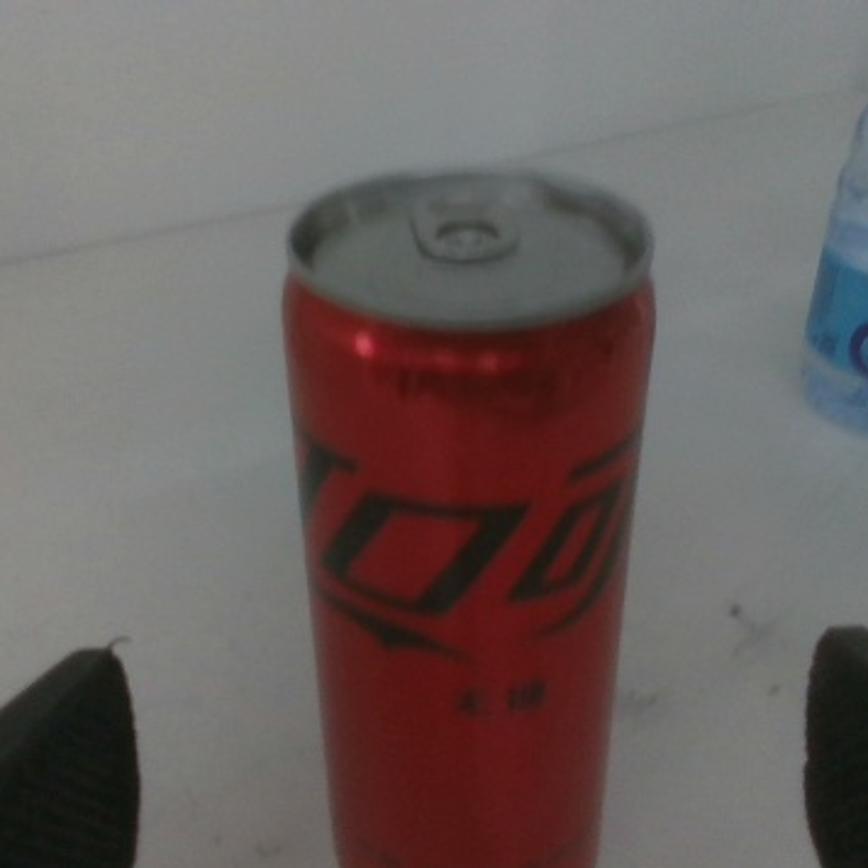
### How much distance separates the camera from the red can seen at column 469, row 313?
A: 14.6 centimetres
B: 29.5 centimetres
A

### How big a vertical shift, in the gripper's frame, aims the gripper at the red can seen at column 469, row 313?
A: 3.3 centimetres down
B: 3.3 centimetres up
B

